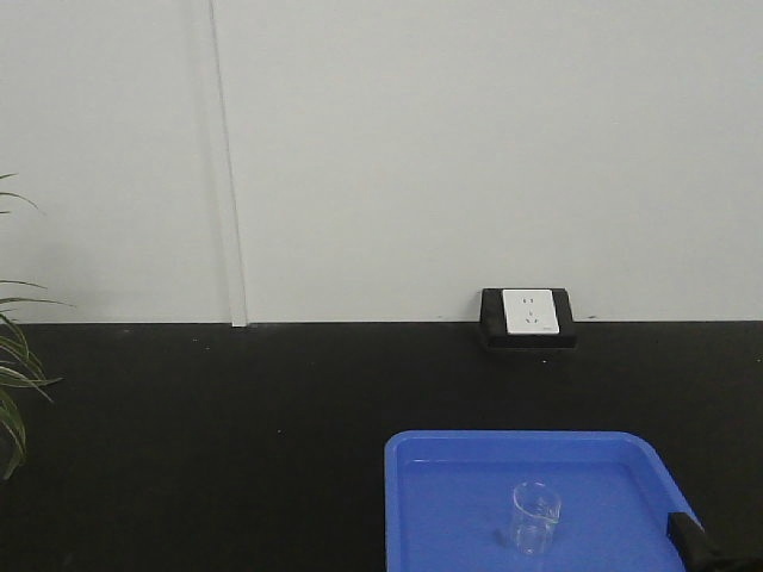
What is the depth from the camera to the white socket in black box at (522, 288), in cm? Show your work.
Actual size ≈ 14.4 cm
Opposite edges: (482, 288), (563, 287)
Size in pixels = √((563 - 482)² + (288 - 287)²) = 81 px
Focal length ≈ 590 px
Distance = focal length × actual size / size in pixels = 590 × 14.4 / 81 = 104.9 cm
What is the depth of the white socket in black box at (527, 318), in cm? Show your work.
Actual size ≈ 10.9 cm
Opposite edges: (527, 287), (527, 348)
Size in pixels = 348 - 287 = 61 px
Distance = focal length × actual size / size in pixels = 590 × 10.9 / 61 = 105.4 cm
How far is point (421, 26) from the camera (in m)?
0.865
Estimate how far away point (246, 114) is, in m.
0.915
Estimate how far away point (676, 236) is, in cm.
100.8
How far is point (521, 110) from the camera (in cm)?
91.6
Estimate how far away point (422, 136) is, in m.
0.930
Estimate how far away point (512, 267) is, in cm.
102.0
